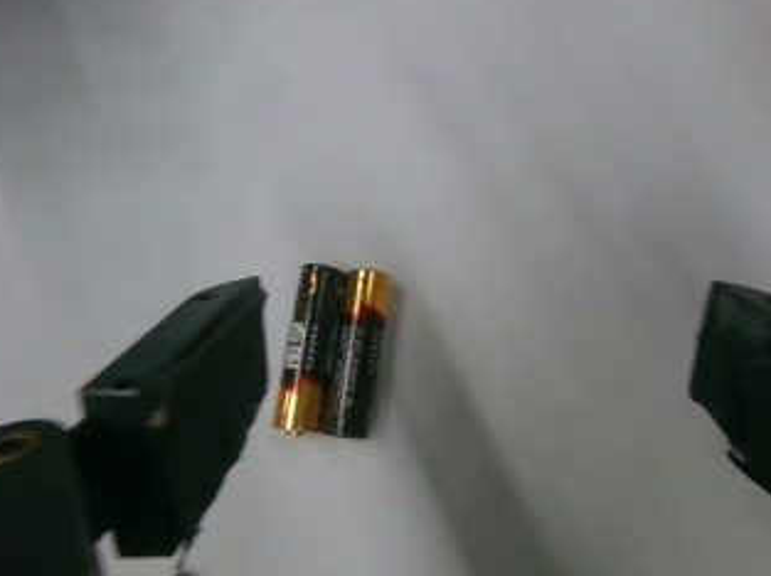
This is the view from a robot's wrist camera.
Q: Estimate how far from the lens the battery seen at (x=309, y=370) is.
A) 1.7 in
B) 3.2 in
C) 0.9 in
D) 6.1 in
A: D
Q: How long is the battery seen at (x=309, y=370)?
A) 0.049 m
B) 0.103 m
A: A
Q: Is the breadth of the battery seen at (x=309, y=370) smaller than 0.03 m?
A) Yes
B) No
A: A
